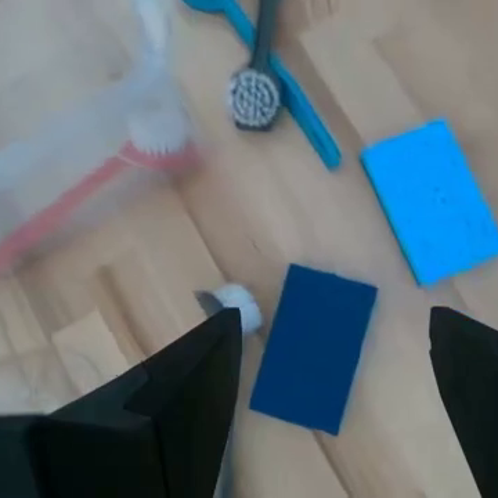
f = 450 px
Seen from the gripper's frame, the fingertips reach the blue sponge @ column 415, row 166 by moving 71 millimetres to the right, 6 millimetres up and 216 millimetres forward.
